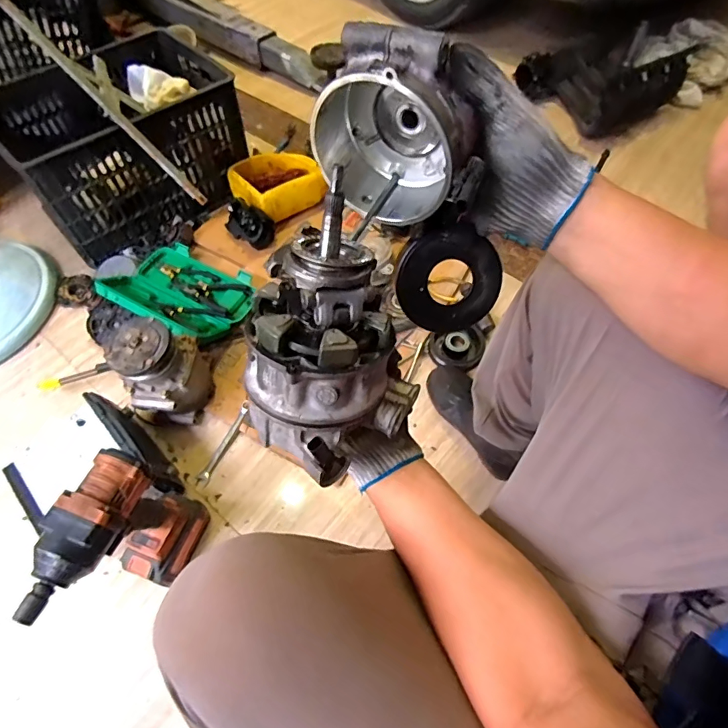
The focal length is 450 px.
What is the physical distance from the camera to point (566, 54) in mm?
1395

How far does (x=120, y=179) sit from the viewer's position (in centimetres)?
101.1

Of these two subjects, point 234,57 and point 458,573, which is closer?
point 458,573

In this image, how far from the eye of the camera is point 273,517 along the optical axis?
797 mm

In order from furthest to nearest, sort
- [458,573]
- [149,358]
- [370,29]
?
[149,358], [458,573], [370,29]

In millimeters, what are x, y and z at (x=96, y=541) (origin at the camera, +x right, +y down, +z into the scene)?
(-299, 198, 504)

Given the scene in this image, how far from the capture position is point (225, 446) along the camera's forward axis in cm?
84.2

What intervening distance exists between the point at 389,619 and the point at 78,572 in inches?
15.43

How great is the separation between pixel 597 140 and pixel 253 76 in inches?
45.21

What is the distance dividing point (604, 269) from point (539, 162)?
3.69 inches

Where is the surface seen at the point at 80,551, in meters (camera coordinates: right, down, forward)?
(-0.315, 0.208, 0.502)

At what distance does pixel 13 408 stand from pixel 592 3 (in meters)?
2.04

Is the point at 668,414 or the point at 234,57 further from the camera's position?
the point at 234,57

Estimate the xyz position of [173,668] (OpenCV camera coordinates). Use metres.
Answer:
(-0.118, 0.188, 0.280)

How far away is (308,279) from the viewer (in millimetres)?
289

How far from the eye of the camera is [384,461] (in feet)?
1.30

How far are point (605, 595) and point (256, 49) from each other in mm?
1789

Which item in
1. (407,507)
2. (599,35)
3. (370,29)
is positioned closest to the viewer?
(370,29)

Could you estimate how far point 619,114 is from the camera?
134.7 centimetres

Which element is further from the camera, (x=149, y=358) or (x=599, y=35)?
(x=599, y=35)

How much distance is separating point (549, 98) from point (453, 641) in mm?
1657

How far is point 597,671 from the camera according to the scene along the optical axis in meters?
0.29

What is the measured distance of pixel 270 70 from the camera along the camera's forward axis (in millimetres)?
1553
